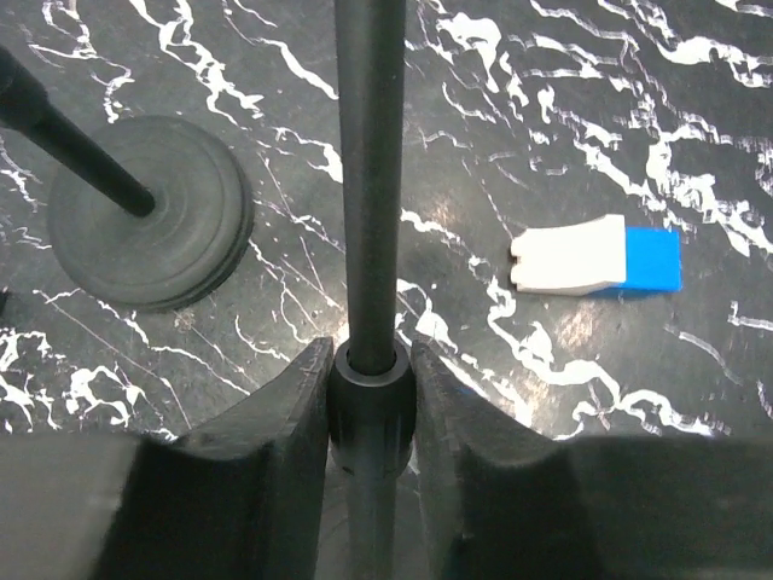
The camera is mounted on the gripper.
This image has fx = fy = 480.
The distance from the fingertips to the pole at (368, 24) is 9.8cm.
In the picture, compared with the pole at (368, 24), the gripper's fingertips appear lower.
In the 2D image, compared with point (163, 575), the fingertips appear higher.
